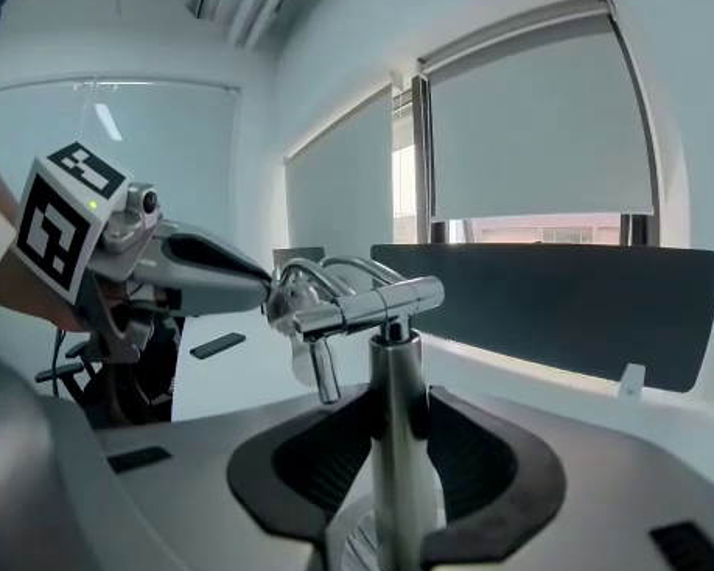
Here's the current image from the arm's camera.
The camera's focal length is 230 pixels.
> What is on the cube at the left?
It has black-and-white square marker patterns on its faces.
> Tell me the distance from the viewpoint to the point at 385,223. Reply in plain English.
About 97.2 cm.
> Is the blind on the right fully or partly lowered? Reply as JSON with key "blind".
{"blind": "partly lowered"}
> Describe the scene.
A wide-angle view shows a pale room with windows along the wall and a dark panel in front of them. In the middle, a shiny metal fixture stands between the dark gripper jaws in the foreground. At the left, another handheld device carries a cube with black-and-white markers.
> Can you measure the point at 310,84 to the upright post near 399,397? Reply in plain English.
Estimated: 166.5 cm.
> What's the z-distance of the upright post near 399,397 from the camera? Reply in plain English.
About 9.4 cm from the camera.
